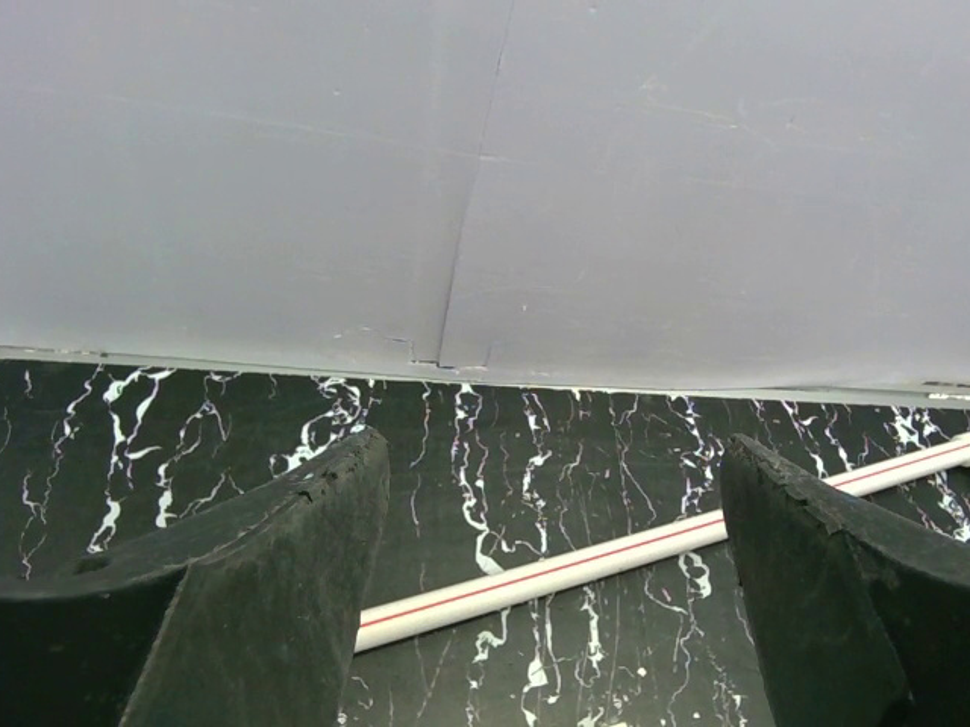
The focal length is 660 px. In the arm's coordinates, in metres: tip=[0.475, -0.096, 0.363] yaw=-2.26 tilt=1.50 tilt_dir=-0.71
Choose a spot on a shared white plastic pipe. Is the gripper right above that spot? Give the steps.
Shared white plastic pipe: at (434, 609)
Where the gripper would land: (426, 702)
Offset right in the image ≈ -0.003 m
Offset up in the image ≈ 0.055 m
Image right, in the arm's axes = (cos(yaw), sin(yaw)) = (cos(-2.26), sin(-2.26)) = (-0.636, -0.772)
Image up, in the arm's axes = (-sin(yaw), cos(yaw)) = (0.772, -0.636)
Move = offset right × image right + offset up × image up = -0.003 × (-0.636, -0.772) + 0.055 × (0.772, -0.636) = (0.044, -0.033) m
New position = tip + move = (0.475, -0.096) + (0.044, -0.033) = (0.519, -0.129) m
Length of the move = √(0.044² + (-0.033)²) = 0.055 m
Lined up (within 0.02 m)? 0.055 ≥ 0.02, so no
